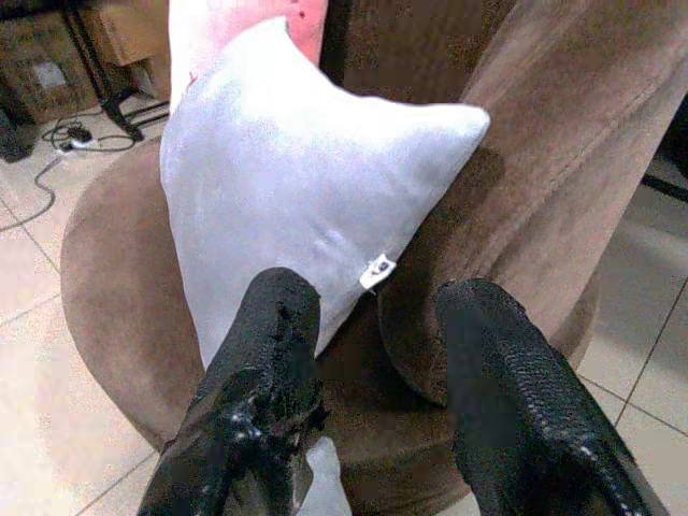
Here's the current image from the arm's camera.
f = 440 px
The surface at (110,305) is how far from the camera (centimeters)? Roughly is fine. Number only.

50

So how much further back is the surface at (11,304) than the surface at (635,411), then (centimeters)? Roughly is fine. Number only.

32

i need the depth for the surface at (533,391)
(in centimeters) Roughly is fine. Number only.

6

From this vantage point, how far off is the surface at (378,33) (centimeters)? Roughly is fine. Number only.

64

Tell me the distance from the camera to the surface at (484,43). (in centimeters) Roughly is fine. Number only.

48

How far is the surface at (324,257) from where the picture was taken (centimeters)? Roughly is fine. Number only.

29

Estimate how far the surface at (378,33) lies from the surface at (635,411) in the physical scene. (in centimeters) Roughly is fine. Number only.

77

Quick check: how far is the surface at (533,391) from the surface at (484,43) (centimeters)? Roughly is fine. Number only.

50

